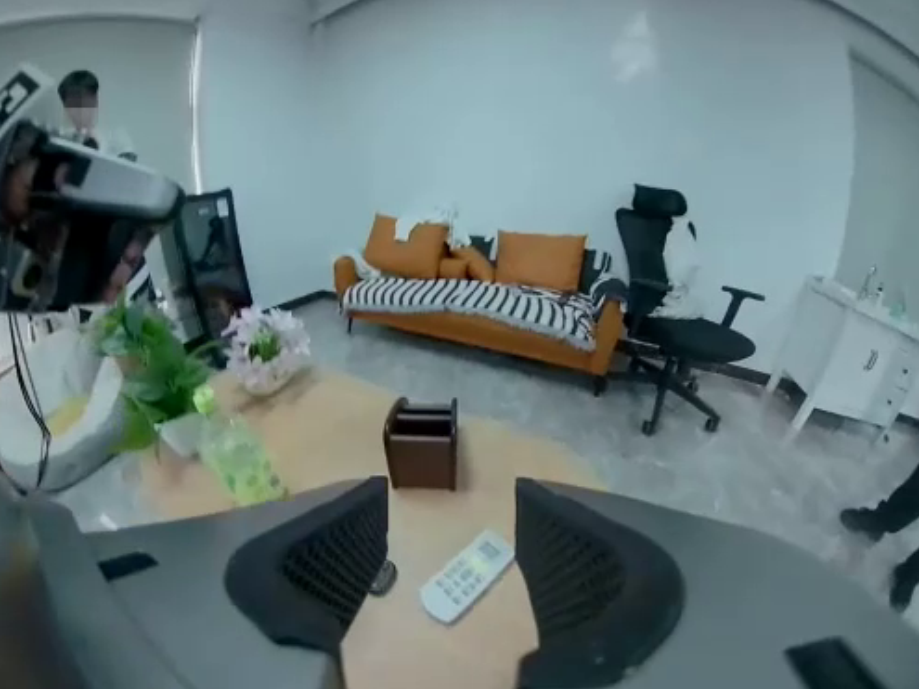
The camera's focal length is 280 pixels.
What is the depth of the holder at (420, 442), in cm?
39.4
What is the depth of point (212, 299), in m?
1.40
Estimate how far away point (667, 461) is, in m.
0.93
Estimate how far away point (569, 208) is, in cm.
154.0
